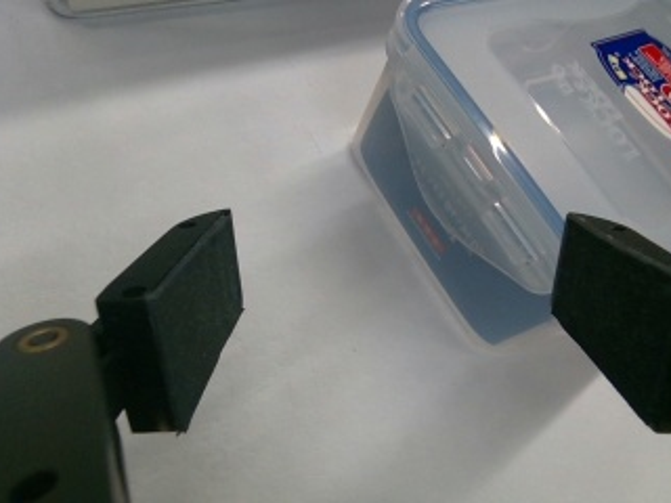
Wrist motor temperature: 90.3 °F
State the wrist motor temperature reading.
The wrist motor temperature reads 90.3 °F.
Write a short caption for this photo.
Gripper beside a clear plastic container
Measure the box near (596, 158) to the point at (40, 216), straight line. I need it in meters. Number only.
0.177
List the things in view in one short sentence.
Two black gripper fingers, a lidded plastic container with a blue lower part, and the edge of another clear object are in view on a white surface.
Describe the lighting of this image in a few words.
Soft, with diffuse shadows
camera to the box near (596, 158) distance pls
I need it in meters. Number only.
0.137
